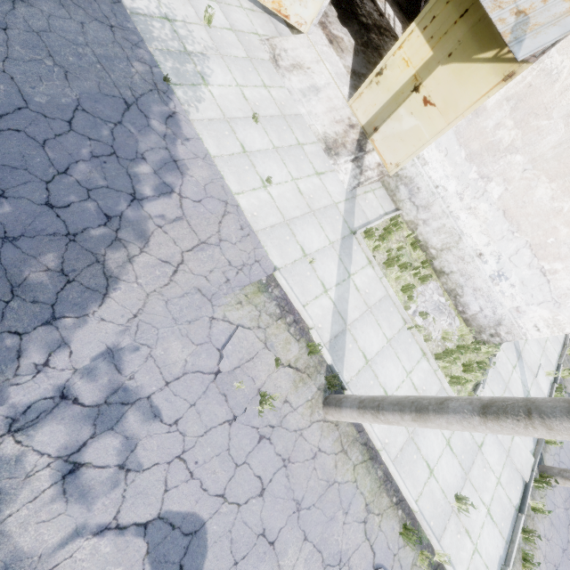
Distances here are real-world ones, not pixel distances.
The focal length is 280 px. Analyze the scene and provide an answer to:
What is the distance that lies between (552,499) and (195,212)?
13.5 m

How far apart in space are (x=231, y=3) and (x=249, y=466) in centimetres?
1251

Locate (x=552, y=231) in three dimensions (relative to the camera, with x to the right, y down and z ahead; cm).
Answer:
(671, -135, 714)

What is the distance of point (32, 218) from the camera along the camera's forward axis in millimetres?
4434

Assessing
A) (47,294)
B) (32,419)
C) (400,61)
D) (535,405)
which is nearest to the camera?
(535,405)

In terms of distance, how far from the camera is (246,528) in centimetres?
454

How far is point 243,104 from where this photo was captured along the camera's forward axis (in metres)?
7.64

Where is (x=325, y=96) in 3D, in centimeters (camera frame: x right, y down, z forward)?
(133, -617, 933)

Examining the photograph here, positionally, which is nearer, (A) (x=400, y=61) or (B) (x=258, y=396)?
(B) (x=258, y=396)

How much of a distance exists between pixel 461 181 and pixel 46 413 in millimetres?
10384

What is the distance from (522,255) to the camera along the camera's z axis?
778 centimetres

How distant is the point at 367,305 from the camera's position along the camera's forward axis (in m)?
7.55

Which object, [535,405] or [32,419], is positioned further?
[32,419]

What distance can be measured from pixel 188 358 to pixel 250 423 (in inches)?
62.7

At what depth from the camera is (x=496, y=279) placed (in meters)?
8.45

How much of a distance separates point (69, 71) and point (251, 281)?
534 centimetres

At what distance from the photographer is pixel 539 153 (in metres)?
6.78

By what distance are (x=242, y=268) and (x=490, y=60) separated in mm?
7636

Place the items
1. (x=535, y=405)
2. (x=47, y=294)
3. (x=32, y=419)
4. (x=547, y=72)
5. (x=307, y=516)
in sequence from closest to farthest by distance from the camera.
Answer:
(x=535, y=405), (x=32, y=419), (x=47, y=294), (x=307, y=516), (x=547, y=72)

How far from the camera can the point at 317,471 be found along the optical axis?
17.8 ft

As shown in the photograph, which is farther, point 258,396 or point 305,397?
point 305,397

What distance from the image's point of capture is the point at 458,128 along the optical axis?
25.3ft

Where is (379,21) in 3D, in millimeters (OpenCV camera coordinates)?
(4529, -12567, 13609)
